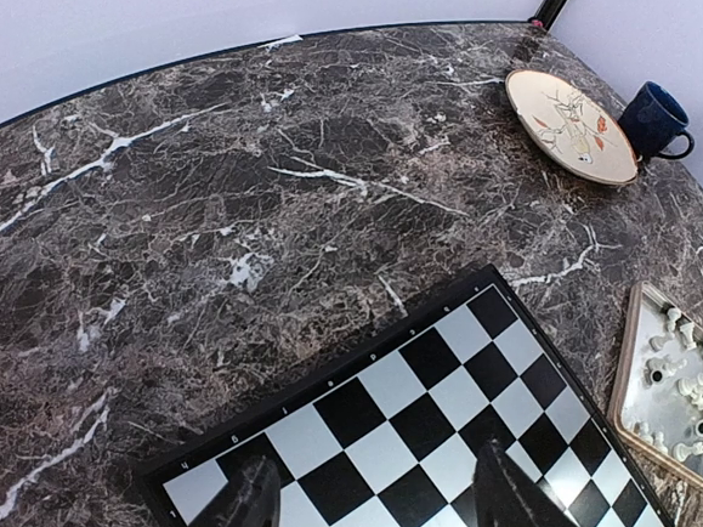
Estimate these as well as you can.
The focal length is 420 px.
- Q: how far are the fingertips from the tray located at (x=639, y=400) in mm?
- Around 322 millimetres, I'd say.
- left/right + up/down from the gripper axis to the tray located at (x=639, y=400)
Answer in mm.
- Move the gripper 235 millimetres to the right and 152 millimetres down.
